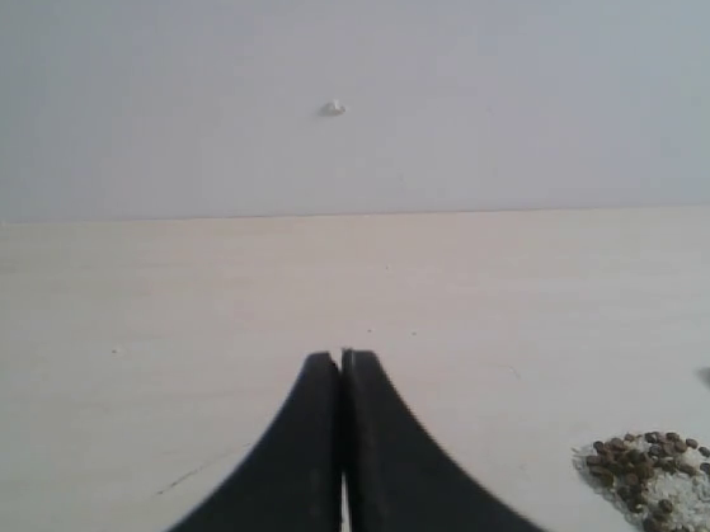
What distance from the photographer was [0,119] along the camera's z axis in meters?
0.58

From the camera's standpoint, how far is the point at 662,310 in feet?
1.94

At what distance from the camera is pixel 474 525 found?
6.6cm

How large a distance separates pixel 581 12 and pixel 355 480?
26.34 inches

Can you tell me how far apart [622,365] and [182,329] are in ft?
1.16

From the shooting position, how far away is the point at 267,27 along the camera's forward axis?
58.5 cm

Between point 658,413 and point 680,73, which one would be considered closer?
point 658,413

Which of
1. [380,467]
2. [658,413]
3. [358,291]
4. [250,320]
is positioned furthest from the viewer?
[358,291]

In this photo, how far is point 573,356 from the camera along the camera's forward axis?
20.44 inches

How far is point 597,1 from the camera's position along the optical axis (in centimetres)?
64.2

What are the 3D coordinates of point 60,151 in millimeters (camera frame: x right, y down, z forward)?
(-292, -113, 608)

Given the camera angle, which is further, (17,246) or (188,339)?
(17,246)

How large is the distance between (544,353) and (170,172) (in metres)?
0.41

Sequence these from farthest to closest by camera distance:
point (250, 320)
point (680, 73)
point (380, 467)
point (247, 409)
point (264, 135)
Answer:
point (680, 73) → point (264, 135) → point (250, 320) → point (247, 409) → point (380, 467)

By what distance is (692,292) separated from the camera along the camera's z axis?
625 millimetres

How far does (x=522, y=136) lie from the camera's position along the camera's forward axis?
0.71m

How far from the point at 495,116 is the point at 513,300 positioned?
0.734 ft

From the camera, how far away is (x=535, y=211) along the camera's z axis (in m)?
0.77

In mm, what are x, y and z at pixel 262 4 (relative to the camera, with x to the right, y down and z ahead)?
(-87, -245, 572)

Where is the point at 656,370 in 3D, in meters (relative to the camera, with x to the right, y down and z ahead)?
(0.237, 0.082, 0.513)

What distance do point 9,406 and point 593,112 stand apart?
64.0 cm

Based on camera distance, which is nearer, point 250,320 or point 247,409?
point 247,409

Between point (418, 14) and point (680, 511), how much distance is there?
0.47 meters
